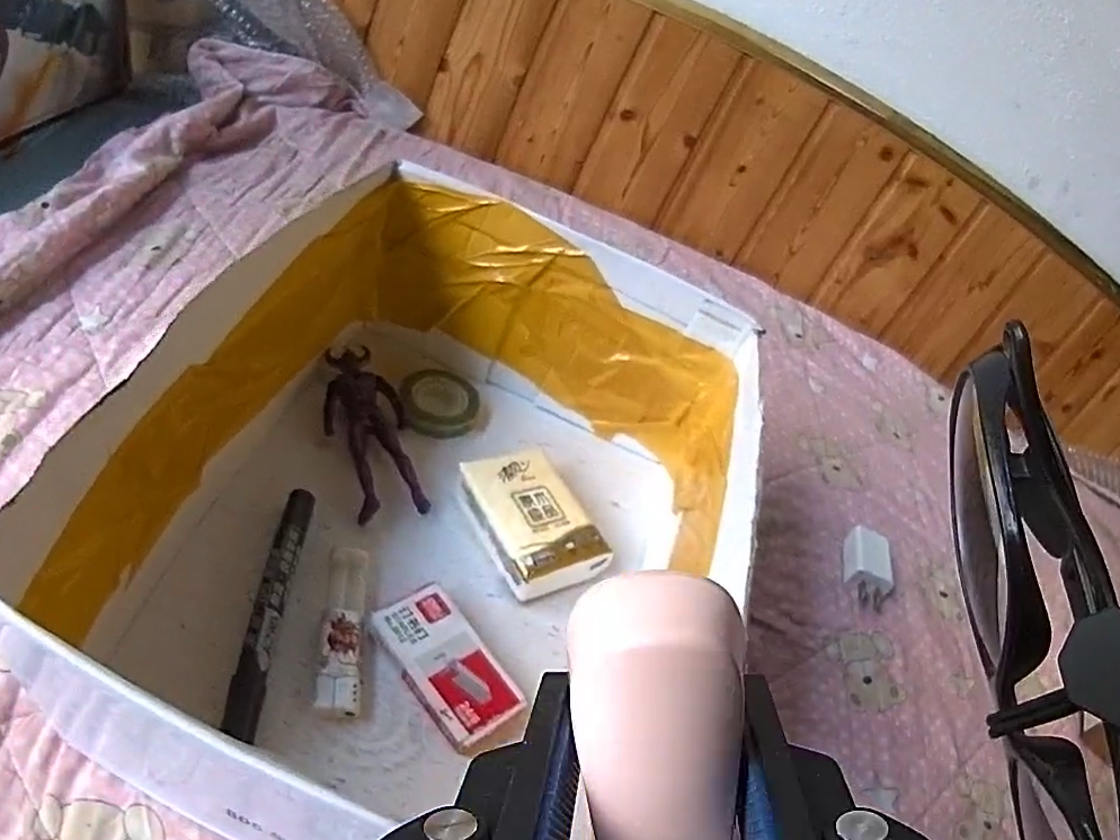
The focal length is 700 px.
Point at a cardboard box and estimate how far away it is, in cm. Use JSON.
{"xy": [115, 583], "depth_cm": 21.6}
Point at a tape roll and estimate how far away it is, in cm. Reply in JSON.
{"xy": [441, 399], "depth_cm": 39.0}
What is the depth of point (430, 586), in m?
0.300
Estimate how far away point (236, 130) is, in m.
0.466
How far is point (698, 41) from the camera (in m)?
0.532
